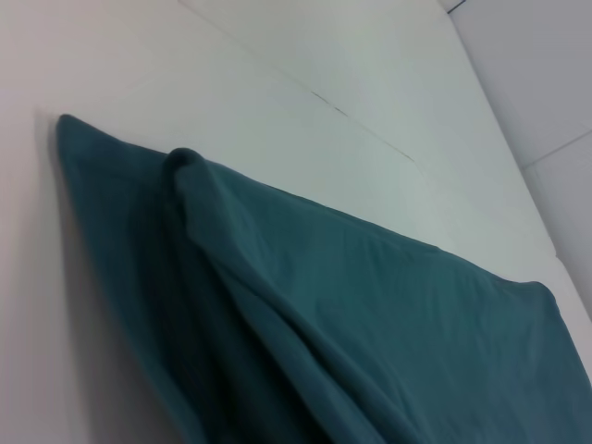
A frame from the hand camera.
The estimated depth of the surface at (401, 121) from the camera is 603mm.
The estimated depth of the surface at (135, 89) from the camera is 290mm.
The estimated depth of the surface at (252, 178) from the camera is 329mm.
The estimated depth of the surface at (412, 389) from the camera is 341mm.
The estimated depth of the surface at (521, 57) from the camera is 1035mm.
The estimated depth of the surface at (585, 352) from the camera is 726mm.
